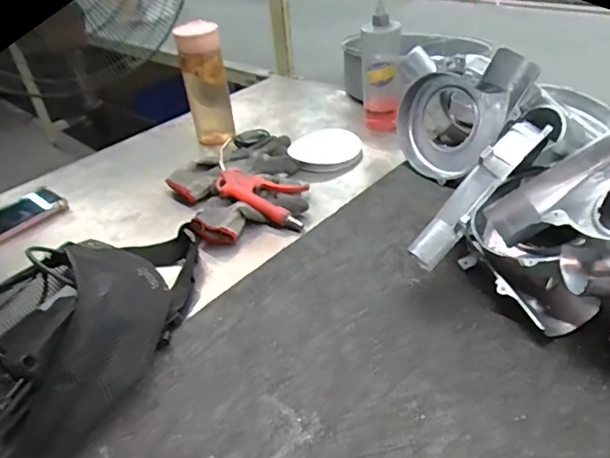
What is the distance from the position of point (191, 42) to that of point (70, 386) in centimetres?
56.3

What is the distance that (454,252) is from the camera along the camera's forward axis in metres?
0.549

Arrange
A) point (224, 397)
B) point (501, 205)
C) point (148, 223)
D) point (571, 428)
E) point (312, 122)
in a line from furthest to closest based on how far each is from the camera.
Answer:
point (312, 122), point (148, 223), point (501, 205), point (224, 397), point (571, 428)

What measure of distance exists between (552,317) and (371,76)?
1.577 ft

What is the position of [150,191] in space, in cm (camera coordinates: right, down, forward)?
(-23.8, -5.8, 75.2)

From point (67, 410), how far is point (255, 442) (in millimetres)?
161

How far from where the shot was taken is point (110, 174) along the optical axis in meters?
0.773

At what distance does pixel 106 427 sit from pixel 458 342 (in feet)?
1.085

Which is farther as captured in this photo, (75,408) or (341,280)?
(341,280)

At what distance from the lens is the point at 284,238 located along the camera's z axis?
63.1 cm

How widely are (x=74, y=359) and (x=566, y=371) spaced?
428 millimetres

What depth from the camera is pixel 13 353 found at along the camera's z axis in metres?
0.413

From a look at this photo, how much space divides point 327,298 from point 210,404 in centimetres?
16.8

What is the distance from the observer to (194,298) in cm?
55.7

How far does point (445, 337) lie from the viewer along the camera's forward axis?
0.477 m

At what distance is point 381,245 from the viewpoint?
0.602 m

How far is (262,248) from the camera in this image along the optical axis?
2.023ft

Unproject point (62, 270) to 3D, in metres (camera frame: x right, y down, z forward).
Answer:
(-0.299, 0.052, 0.602)

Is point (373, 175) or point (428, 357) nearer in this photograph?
point (428, 357)

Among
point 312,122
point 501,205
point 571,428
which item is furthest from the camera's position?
point 312,122

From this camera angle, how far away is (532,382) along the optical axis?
0.428 m

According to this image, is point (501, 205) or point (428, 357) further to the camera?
point (501, 205)

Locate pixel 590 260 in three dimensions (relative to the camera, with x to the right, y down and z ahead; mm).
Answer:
(252, 28, 430)
